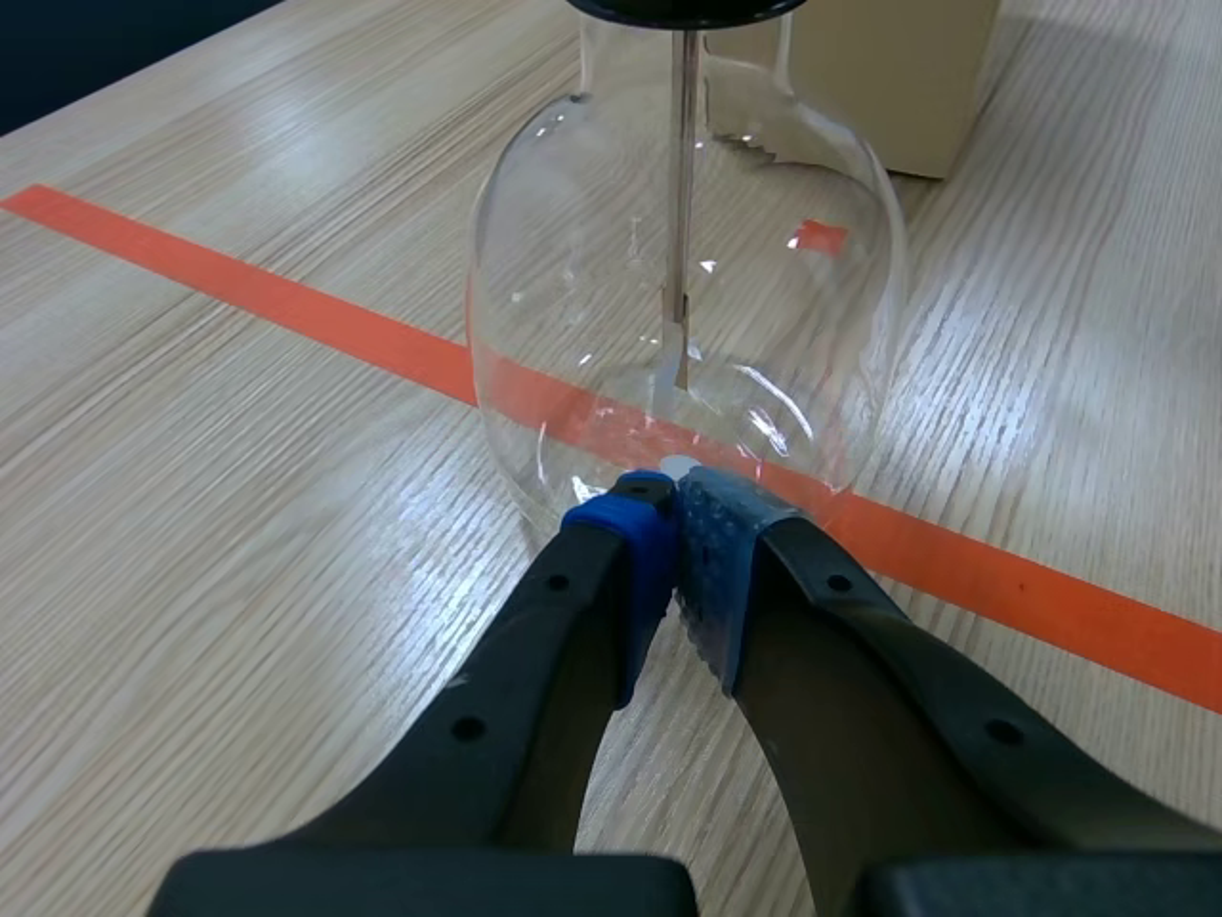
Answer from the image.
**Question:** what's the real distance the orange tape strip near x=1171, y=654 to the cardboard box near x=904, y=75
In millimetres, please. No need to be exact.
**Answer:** 206

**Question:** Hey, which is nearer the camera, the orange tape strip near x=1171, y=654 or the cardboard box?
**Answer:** orange tape strip

